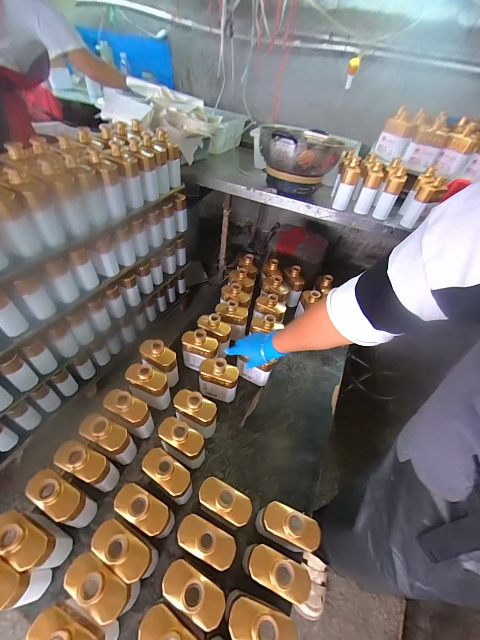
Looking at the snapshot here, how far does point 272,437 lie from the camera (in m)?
0.757

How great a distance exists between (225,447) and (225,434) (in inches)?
1.34

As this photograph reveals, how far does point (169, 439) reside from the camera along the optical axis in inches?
24.03

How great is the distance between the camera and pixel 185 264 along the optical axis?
1271 mm

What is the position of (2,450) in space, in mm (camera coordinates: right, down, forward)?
(-742, 408, 818)

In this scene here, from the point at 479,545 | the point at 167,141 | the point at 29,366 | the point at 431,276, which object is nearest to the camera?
the point at 431,276

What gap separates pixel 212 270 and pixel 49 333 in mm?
1025

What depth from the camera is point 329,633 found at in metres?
0.714

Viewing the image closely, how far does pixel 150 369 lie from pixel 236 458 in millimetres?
344

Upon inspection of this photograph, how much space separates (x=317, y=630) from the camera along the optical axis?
71.5 centimetres

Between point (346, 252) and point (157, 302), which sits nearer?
point (157, 302)

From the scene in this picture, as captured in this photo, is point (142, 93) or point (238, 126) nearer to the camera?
point (142, 93)

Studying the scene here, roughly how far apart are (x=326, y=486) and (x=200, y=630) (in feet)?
2.139

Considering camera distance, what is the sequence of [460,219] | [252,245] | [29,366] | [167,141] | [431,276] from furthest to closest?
1. [252,245]
2. [167,141]
3. [29,366]
4. [431,276]
5. [460,219]

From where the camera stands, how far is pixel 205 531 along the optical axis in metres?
0.504

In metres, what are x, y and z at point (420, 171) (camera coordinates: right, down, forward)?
(0.792, -0.652, 1.151)

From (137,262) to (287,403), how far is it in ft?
2.398

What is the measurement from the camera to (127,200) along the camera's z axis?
0.815 metres

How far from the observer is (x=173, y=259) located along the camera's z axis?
3.865 feet

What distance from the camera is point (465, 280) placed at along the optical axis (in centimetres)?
19.7

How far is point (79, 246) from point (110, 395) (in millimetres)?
445

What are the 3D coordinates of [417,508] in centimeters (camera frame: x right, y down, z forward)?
(28.3, 30.0, 41.8)

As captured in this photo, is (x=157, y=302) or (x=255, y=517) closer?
(x=255, y=517)
